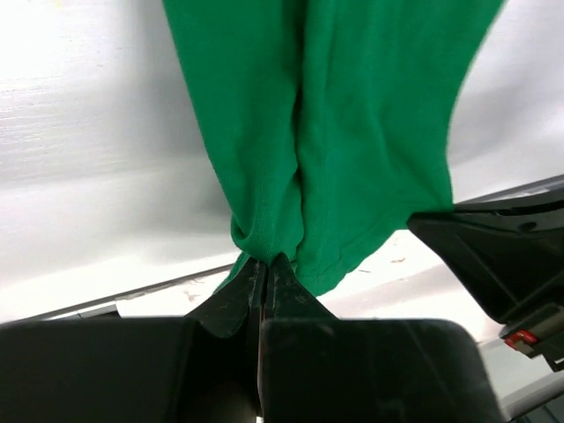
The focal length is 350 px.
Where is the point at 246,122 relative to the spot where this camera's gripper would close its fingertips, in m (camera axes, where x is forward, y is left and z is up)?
(0.005, 0.011, 0.059)

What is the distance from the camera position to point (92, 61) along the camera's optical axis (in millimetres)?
126

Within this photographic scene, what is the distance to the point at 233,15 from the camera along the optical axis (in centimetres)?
12.8

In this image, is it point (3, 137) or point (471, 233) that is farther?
point (471, 233)

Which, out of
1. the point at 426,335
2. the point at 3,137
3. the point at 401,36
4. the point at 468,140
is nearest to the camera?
the point at 426,335

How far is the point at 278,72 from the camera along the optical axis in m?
0.146

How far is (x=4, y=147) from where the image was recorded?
135 mm

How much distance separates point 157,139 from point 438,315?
1.662ft

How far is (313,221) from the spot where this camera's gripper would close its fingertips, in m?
0.037

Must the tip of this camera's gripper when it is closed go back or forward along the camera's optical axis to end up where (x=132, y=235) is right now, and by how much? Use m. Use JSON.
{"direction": "forward", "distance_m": 0.041}

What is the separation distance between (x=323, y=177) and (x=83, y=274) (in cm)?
14.8

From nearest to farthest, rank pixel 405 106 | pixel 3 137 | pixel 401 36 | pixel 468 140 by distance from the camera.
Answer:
1. pixel 3 137
2. pixel 401 36
3. pixel 405 106
4. pixel 468 140

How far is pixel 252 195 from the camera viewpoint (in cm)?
16.4

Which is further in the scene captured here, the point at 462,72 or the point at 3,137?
the point at 462,72

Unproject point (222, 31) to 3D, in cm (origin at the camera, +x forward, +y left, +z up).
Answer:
(13.1, 2.4, 7.1)

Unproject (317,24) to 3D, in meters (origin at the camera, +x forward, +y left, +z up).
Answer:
(0.136, -0.013, 0.076)

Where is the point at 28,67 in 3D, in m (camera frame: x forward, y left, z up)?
(0.120, 0.090, 0.052)

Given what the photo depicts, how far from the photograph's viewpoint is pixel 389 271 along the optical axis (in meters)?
0.337

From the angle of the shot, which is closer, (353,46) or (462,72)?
(353,46)

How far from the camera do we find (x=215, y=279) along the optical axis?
24.6 cm

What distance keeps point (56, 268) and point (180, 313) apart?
9.5 cm

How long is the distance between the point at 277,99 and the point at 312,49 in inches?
0.97

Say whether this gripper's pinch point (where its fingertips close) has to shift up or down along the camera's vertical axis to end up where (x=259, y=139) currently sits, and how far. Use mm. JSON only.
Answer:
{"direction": "up", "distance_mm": 51}

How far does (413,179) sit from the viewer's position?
0.676 feet

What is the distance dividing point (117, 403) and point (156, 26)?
13.3 centimetres

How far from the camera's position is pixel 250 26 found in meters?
0.132

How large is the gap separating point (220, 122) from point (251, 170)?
1.02 inches
